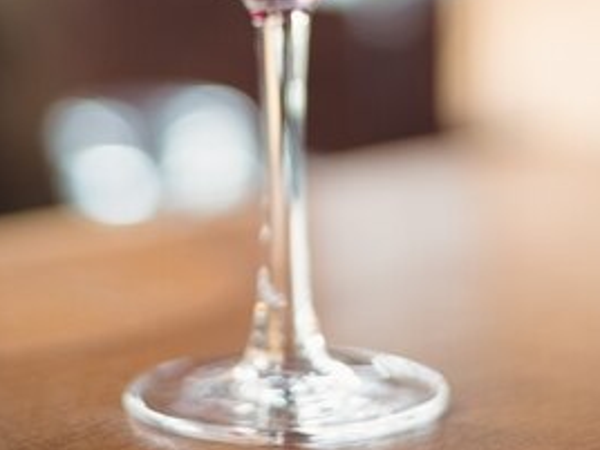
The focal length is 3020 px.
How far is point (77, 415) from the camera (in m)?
0.664
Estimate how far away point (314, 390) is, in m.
0.676
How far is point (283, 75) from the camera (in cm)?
69.7
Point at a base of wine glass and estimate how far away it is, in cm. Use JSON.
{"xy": [289, 399], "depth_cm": 67.0}
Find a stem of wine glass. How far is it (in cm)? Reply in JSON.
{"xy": [285, 202], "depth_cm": 69.0}
